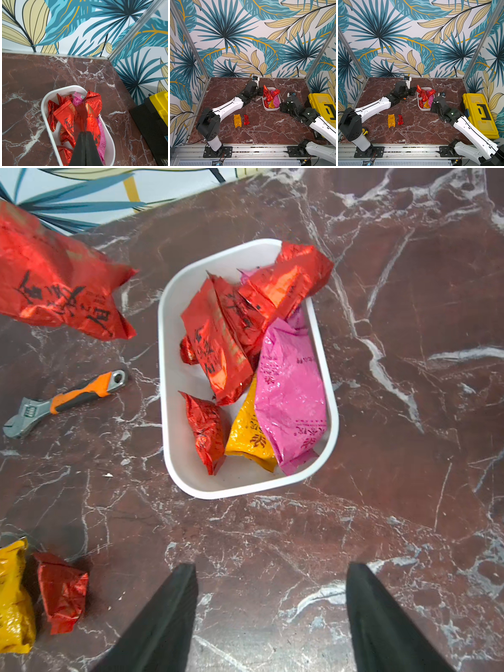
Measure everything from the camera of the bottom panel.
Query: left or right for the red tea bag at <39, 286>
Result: Left.
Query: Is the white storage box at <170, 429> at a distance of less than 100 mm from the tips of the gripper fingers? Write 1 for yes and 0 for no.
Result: 0
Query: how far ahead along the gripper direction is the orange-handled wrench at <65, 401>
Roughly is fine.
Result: 290 mm.
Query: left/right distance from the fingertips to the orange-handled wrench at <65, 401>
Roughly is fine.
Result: Left: 281 mm.
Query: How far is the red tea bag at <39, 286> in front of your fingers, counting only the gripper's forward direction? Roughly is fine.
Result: 104 mm.
